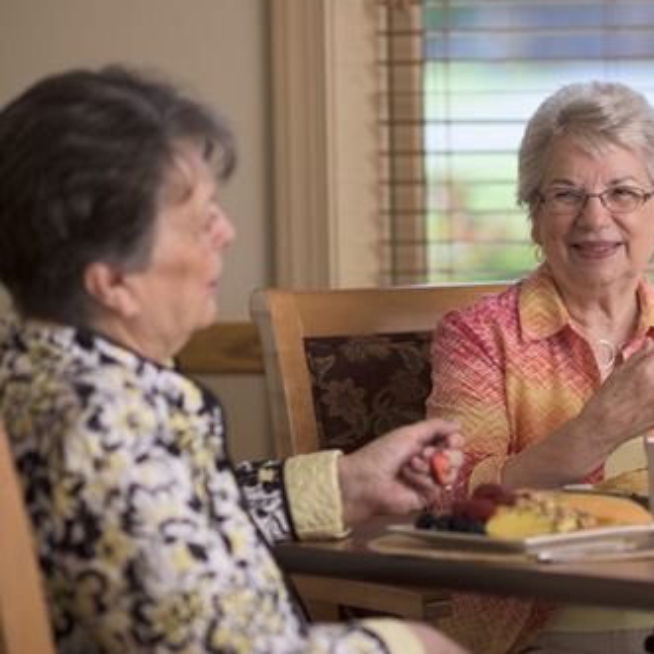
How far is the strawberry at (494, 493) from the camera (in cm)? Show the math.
Opposite edges: (475, 489), (515, 499)
True span ~ 4.5 cm
Span in the image = sqrt((515 - 475)**2 + (499 - 489)**2) = 41 px
Focal length ~ 3670 px
Distance = focal length * true span / span in the image = 3670 * 4.5 / 41 = 402.8 cm
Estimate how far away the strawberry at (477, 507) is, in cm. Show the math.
Opposite edges: (453, 503), (493, 515)
True span ~ 4.4 cm
Span in the image = sqrt((493 - 453)**2 + (515 - 503)**2) = 42 px
Distance = focal length * true span / span in the image = 3670 * 4.4 / 42 = 384.5 cm
